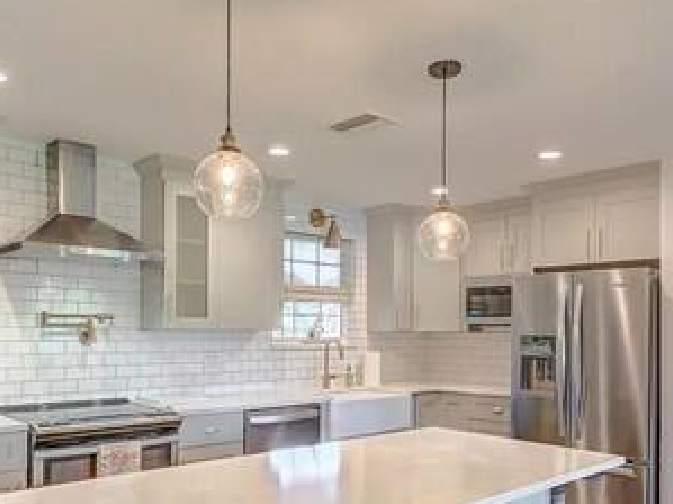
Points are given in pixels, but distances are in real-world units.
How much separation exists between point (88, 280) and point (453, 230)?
239 centimetres

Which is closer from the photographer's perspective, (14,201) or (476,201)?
(14,201)

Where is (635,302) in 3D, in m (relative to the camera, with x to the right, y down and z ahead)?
(1.77, 0.31, 3.70)

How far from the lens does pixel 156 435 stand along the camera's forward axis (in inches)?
134

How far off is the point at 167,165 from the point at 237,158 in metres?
2.10

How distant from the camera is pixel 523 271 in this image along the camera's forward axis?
4.93 meters

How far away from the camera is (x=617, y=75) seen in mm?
2688

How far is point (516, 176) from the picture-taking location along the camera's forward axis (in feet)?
14.3

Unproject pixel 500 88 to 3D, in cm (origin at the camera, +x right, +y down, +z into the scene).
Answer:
(72, -70, 285)

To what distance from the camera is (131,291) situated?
13.5 feet

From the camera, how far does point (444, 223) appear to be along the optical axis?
105 inches

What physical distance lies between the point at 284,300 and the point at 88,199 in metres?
1.69

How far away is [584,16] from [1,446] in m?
3.07

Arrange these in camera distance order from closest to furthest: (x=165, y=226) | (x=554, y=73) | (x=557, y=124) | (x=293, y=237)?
(x=554, y=73) → (x=557, y=124) → (x=165, y=226) → (x=293, y=237)

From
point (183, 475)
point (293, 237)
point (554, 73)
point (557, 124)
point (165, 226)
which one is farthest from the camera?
point (293, 237)

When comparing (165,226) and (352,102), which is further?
(165,226)

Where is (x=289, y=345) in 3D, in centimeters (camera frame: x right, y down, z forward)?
(-37, 75, 497)

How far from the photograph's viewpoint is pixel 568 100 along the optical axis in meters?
2.96

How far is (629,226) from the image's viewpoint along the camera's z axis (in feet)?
13.2

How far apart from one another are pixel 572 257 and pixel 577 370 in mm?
831

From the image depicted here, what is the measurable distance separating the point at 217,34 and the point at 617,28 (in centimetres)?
142

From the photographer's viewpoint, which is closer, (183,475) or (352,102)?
(183,475)

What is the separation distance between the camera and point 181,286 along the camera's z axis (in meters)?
4.08
